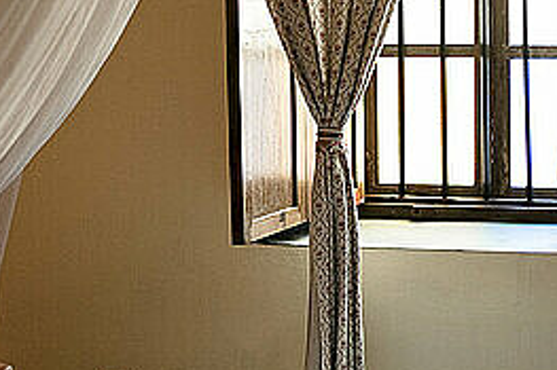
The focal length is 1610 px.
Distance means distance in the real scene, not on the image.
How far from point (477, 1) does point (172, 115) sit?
0.86m

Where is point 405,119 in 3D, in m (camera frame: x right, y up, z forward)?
(0.34, 0.18, 4.38)

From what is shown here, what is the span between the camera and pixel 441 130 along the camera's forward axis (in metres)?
4.34

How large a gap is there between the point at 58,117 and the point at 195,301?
1.41 metres

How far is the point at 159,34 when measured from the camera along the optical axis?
13.5 ft

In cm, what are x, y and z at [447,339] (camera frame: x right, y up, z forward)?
(42, -38, 400)

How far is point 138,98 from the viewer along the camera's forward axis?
13.6ft

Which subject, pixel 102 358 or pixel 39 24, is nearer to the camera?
pixel 39 24

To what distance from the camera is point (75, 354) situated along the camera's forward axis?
4.27 meters

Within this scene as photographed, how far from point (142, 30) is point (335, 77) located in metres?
0.56

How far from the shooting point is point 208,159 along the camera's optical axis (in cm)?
411

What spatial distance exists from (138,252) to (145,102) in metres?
0.39

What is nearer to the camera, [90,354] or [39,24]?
[39,24]

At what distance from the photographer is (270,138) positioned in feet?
13.7

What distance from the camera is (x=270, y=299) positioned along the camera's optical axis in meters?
4.12

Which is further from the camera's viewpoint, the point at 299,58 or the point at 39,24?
the point at 299,58

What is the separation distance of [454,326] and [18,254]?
1.18 metres

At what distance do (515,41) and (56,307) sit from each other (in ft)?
4.61

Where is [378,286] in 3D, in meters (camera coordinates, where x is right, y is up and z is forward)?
(0.25, -0.26, 4.05)

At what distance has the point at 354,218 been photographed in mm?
3884

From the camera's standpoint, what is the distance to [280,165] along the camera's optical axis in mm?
4253
